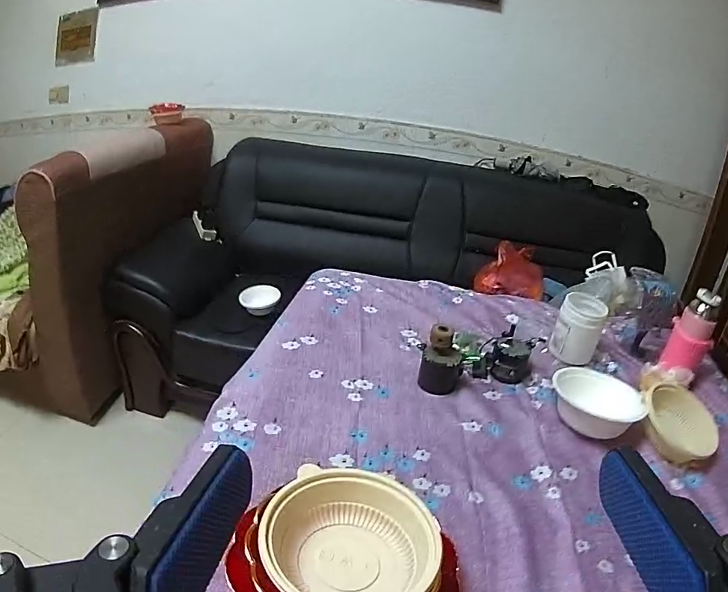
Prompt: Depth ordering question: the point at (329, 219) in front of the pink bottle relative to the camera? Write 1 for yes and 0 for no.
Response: 0

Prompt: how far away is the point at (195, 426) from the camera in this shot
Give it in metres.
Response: 1.54

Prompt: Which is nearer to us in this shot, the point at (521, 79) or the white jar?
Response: white jar

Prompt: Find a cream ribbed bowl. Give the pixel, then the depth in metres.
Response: (352, 554), 0.36 meters

